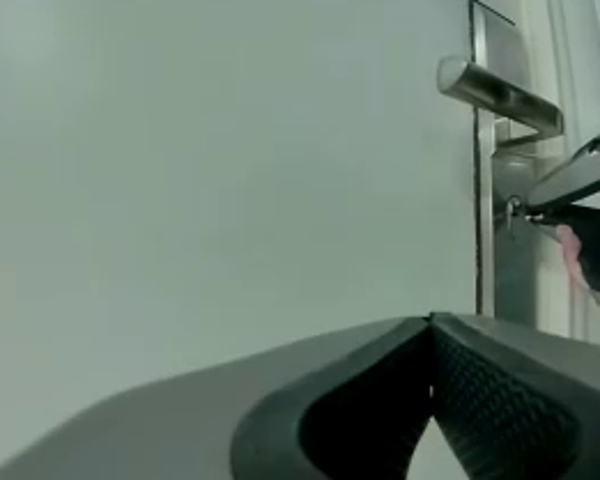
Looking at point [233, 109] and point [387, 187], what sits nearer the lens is point [233, 109].
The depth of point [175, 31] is 0.166 metres.
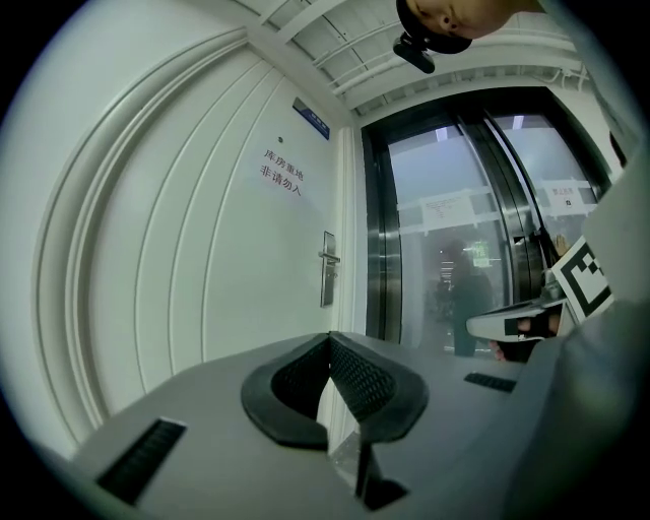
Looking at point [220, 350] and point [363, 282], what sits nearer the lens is point [220, 350].
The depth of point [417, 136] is 0.986 metres.
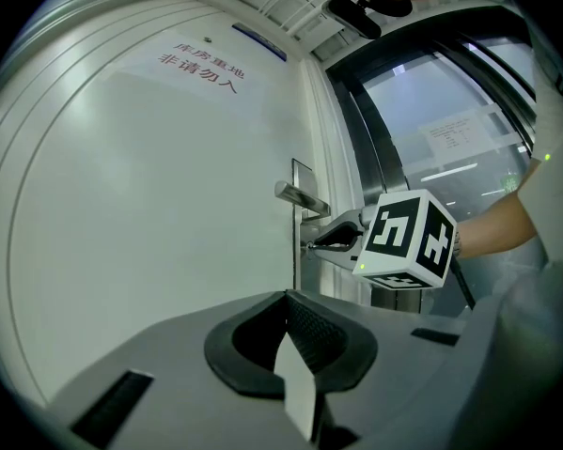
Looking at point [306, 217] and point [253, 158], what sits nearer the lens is point [253, 158].
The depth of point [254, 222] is 0.215 metres.
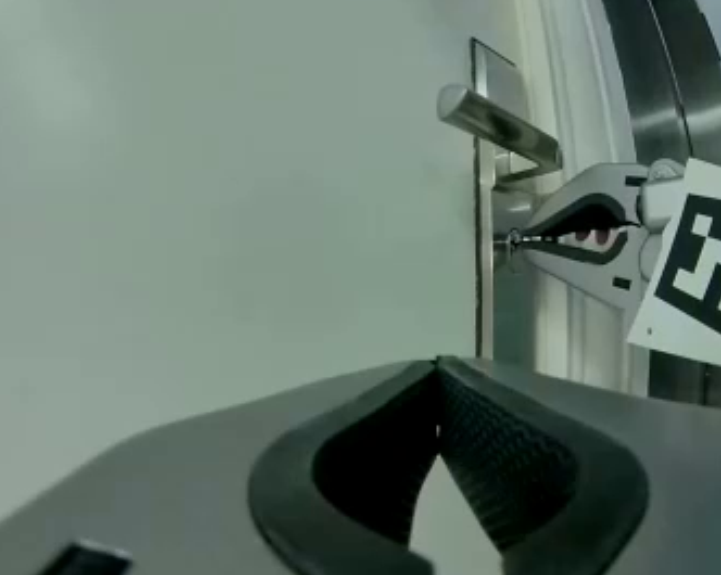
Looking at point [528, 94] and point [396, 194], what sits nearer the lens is point [396, 194].
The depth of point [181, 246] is 0.156 metres.
